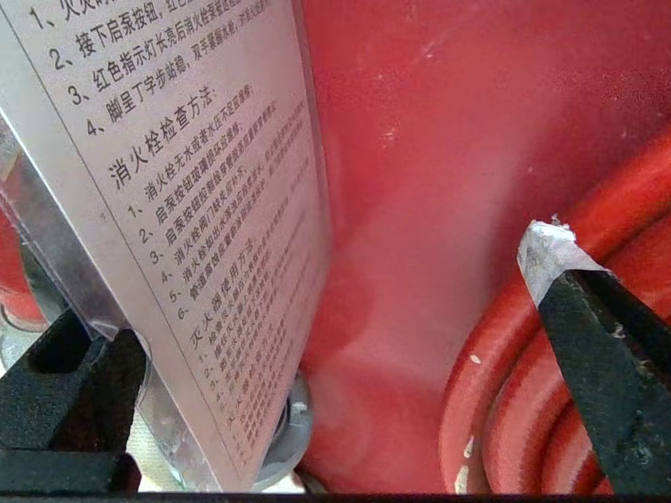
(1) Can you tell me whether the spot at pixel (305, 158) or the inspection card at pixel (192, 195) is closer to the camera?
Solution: inspection card at pixel (192, 195)
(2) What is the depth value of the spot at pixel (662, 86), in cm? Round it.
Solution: 14
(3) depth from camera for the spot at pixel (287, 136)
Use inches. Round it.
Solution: 7
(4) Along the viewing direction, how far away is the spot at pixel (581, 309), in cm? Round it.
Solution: 9
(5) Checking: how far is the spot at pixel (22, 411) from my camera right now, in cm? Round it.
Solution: 7
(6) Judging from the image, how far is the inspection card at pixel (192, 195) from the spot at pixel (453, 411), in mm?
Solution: 139
